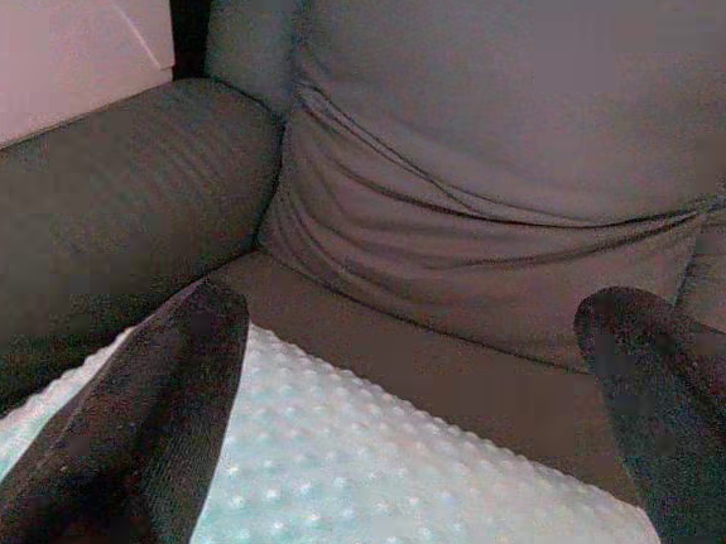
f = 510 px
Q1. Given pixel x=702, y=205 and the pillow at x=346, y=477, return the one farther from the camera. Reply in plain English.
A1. The farther one is pixel x=702, y=205.

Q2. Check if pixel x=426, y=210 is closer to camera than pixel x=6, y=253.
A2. No.

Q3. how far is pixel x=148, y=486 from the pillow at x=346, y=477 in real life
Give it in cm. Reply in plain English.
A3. I'd say 26.8 cm.

